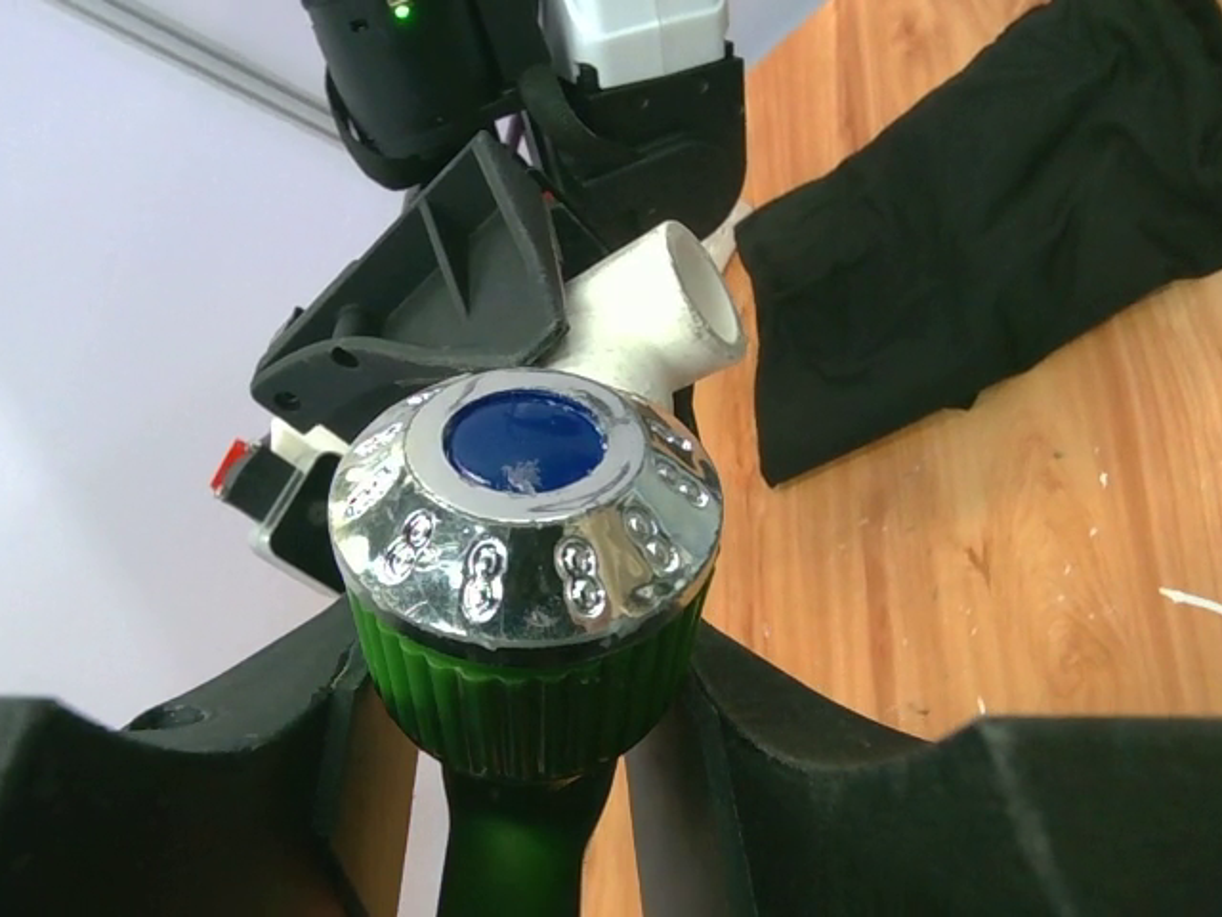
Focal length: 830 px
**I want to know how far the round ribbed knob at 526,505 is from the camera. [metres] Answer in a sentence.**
Along the camera's viewing axis, the round ribbed knob at 526,505 is 0.073 m out.

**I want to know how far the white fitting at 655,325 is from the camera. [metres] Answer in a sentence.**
Along the camera's viewing axis, the white fitting at 655,325 is 0.160 m out.

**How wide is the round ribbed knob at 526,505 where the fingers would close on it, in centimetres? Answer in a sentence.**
The estimated width of the round ribbed knob at 526,505 is 3.6 cm.

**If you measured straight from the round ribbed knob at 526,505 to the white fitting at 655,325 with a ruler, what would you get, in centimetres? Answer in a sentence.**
The round ribbed knob at 526,505 and the white fitting at 655,325 are 9.6 cm apart.

